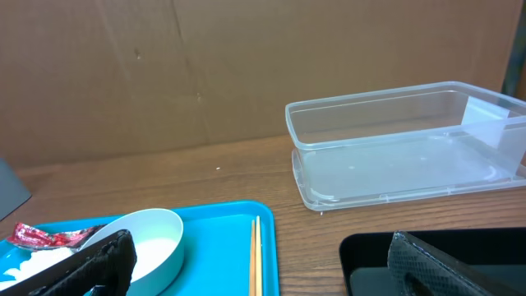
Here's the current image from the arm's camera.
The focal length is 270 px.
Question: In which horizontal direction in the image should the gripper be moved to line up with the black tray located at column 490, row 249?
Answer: Right

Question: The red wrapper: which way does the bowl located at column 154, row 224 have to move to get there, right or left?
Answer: Left

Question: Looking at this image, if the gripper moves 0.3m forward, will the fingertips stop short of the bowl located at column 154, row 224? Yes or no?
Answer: No

